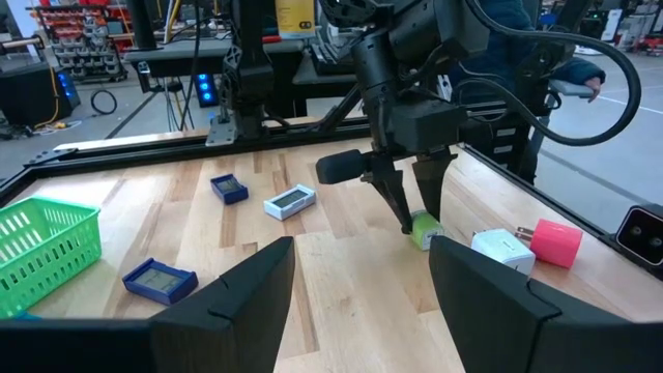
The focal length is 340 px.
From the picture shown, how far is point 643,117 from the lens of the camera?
120.75 inches

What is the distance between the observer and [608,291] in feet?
0.98

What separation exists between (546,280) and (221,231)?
353 mm

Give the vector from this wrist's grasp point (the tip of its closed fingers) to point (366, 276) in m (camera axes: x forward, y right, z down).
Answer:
(0.220, 0.021, 0.066)

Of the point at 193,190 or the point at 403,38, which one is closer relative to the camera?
the point at 403,38

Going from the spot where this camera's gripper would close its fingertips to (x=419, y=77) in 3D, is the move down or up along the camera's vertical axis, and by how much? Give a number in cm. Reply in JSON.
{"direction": "up", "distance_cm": 12.4}

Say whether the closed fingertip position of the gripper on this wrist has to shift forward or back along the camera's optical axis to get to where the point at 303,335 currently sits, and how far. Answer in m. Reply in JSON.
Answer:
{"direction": "forward", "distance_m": 0.164}

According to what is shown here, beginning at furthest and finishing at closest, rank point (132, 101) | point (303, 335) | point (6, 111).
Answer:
point (132, 101)
point (6, 111)
point (303, 335)

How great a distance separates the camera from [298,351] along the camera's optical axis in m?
0.26

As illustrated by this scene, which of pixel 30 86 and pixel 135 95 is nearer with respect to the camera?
pixel 30 86

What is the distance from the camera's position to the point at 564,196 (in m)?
1.99

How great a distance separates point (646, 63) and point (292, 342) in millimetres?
6063

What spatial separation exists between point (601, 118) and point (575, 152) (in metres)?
0.86

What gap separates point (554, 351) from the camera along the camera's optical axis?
0.181 ft

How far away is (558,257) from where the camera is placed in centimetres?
32.1

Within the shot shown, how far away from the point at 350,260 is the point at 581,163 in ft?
8.72

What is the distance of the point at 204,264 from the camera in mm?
356

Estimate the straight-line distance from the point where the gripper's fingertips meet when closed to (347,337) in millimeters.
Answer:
189

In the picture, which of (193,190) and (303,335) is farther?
(193,190)

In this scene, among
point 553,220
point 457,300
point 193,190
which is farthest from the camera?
point 193,190

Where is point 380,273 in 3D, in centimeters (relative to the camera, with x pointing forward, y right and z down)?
(33.2, 4.6, 8.2)

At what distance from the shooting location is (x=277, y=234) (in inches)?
15.61

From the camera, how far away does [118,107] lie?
3.91m

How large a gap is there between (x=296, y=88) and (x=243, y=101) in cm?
36.4

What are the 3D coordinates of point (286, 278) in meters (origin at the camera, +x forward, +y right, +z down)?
(0.091, -0.013, 0.024)

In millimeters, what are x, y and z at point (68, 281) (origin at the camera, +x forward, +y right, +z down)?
(341, -273, 94)

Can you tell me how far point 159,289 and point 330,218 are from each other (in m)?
0.20
